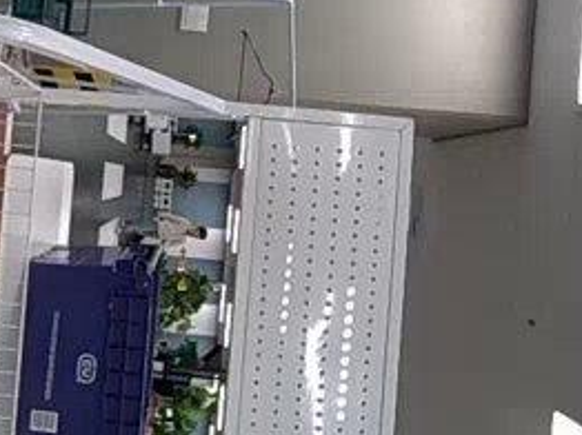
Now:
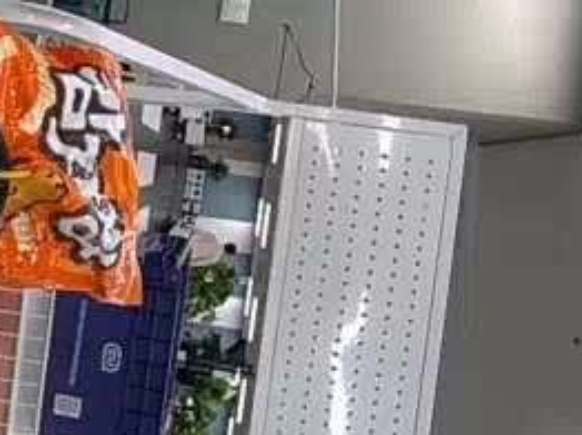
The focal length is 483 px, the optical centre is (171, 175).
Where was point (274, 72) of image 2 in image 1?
[235, 79]
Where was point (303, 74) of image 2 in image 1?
[263, 80]
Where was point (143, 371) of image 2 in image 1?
[119, 380]
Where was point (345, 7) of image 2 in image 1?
[301, 14]
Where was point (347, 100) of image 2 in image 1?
[305, 102]
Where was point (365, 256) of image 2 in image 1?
[326, 247]
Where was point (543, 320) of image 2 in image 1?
[500, 305]
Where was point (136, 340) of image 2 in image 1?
[111, 349]
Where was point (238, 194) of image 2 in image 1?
[207, 201]
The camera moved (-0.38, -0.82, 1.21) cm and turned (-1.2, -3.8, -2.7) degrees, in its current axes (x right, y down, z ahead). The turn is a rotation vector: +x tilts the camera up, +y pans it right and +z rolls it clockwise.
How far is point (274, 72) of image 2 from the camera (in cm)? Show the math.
In image 1: (235, 79)
Lens distortion: small
Corrected for the turn = (235, 79) rotated by (1.2, 3.8, 2.7) degrees = (273, 71)
Parallax in x = 273 - 274 = -1 px, too small to triangulate
Depth by eye ≈ 211.9 cm
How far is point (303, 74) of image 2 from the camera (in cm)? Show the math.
In image 1: (263, 80)
Lens distortion: small
Corrected for the turn = (263, 80) rotated by (1.2, 3.8, 2.7) degrees = (302, 73)
Parallax in x = 302 - 303 = -1 px, too small to triangulate
Depth by eye ≈ 210.7 cm
